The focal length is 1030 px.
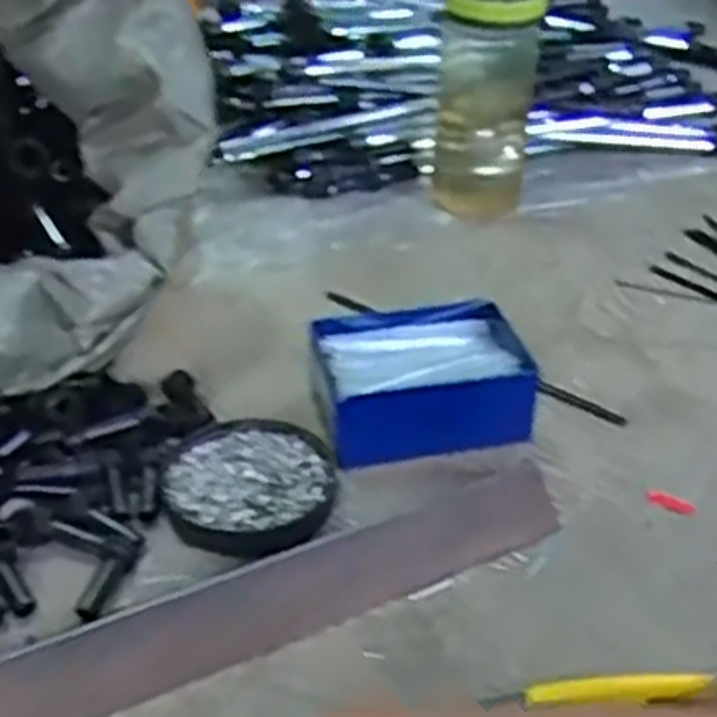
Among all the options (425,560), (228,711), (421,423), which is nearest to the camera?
(228,711)

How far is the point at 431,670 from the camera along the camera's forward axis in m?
0.425

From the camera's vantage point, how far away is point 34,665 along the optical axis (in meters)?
0.400

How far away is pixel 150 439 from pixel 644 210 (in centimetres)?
46.8

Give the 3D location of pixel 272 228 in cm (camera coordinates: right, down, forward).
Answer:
(-6.5, -9.8, 78.0)

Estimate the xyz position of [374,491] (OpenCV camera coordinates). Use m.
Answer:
(0.008, 0.068, 0.522)

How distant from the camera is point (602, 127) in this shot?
882 millimetres

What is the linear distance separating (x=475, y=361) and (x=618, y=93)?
436mm

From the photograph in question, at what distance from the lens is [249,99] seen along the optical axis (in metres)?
0.858

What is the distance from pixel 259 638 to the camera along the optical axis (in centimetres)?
43.6

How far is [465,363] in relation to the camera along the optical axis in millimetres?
544

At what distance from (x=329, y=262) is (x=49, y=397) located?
0.861 ft

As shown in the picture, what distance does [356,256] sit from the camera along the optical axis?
742mm

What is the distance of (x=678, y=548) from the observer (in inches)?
19.00

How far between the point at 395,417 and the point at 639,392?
0.516ft

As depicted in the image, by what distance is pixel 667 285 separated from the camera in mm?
708

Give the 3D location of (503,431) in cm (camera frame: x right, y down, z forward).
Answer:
(7.7, 3.9, 54.5)

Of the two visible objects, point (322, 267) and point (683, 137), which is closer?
point (322, 267)

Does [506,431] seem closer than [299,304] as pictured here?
Yes

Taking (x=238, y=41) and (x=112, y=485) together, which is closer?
(x=112, y=485)

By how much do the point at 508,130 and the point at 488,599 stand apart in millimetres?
446

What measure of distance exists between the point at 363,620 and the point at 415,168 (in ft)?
1.527

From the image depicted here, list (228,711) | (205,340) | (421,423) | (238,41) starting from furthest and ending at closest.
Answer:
(238,41) > (205,340) > (421,423) > (228,711)
